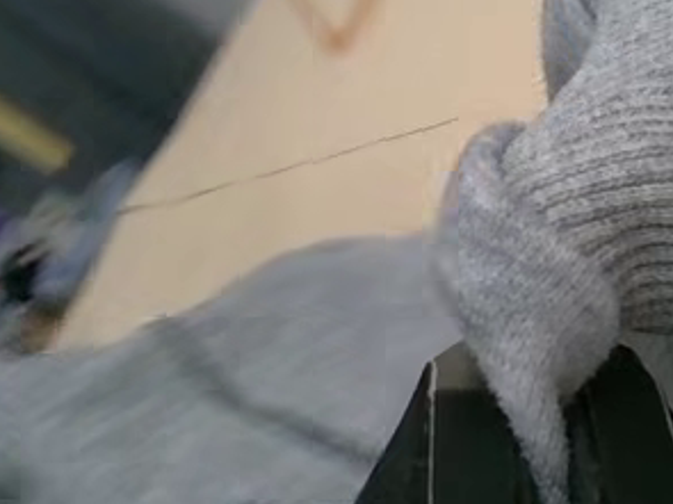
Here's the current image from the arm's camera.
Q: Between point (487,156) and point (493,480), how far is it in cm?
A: roughly 2.8 cm
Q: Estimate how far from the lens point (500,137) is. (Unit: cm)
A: I'd estimate 7.9 cm.
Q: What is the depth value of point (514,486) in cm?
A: 6.3 cm.
